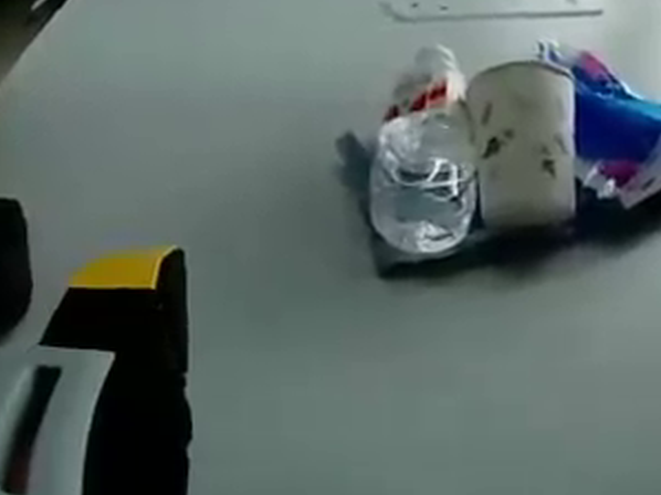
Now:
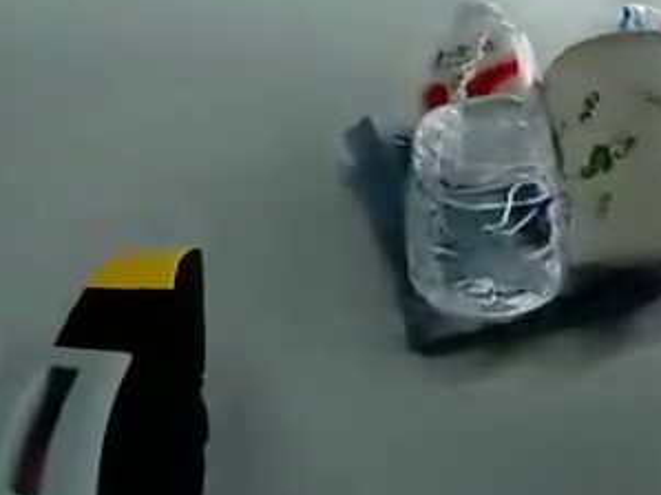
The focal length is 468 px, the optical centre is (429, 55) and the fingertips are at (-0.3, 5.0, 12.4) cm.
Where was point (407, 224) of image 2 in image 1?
[371, 197]
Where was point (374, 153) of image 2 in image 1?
[357, 155]
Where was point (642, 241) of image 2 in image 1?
[527, 203]
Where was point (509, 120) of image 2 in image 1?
[438, 126]
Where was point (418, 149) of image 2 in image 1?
[382, 149]
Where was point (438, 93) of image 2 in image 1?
[394, 111]
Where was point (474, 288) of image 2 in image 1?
[415, 230]
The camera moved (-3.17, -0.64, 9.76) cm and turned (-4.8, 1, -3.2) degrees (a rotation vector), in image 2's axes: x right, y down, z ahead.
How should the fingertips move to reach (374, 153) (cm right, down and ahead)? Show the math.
Same point in image 1: (357, 155)
Lens distortion: small
Corrected for the turn = (357, 155) rotated by (4.8, -1, 3.2) degrees = (345, 111)
Parallax in y = 111 − 153 = -42 px
Pixels from centre = 111 − 55 = 56 px
Depth = (focal length × move down − pixels from centre × move ahead) / parallax = (468 × (-0.64) − 56 × 9.76) / (-42) = (-299.52 − 546.56) / (-42) = -846.08 / (-42) = 20.1 cm
Right of the camera = (x − centre x) × depth / focal length = (374 − 429) × 20.1 / 468 = -2.4 cm
Down from the camera = (y − centre y) × depth / focal length = (153 − 55) × 20.1 / 468 = 4.2 cm
Offset = (right, down, depth) − fingertips = (-2.4, 4.2, 20.1) − (-0.3, 5.0, 12.4) = (-2.1, -0.8, 7.7) cm
Between the fingers? no
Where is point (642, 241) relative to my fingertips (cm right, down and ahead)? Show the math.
Same point in image 1: (527, 203)
Lens distortion: too large to triangulate
Depth ≈ 13.9 cm
Right of the camera ≈ 7.3 cm
Down from the camera ≈ 6.4 cm
Offset = (right, down, depth) − fingertips = (7.3, 6.4, 13.9) − (-0.3, 5.0, 12.4) = (7.6, 1.4, 1.5) cm
Between the fingers? no
